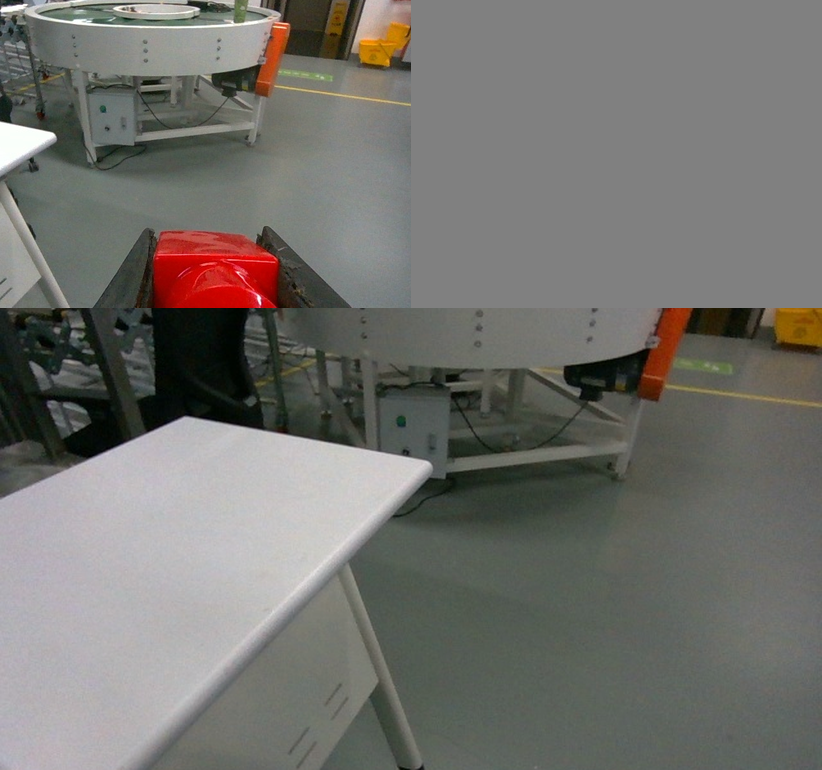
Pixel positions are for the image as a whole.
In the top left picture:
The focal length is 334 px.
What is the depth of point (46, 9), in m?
2.234
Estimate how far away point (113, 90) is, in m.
1.886
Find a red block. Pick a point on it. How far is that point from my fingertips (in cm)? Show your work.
Where the fingertips would meet: at (202, 248), depth ~ 10.1 cm
Red block: at (222, 302), depth ~ 6.4 cm
Ahead = object depth - fingertip depth = 6.4 - 10.1 = -3.7 cm
Right of the fingertips ~ 0.1 cm
Down from the fingertips ~ 0.2 cm
Distance = sqrt(ahead**2 + right**2 + down**2) = sqrt((-3.7)**2 + 0.1**2 + 0.2**2) = 3.7 cm
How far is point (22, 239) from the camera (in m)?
0.872
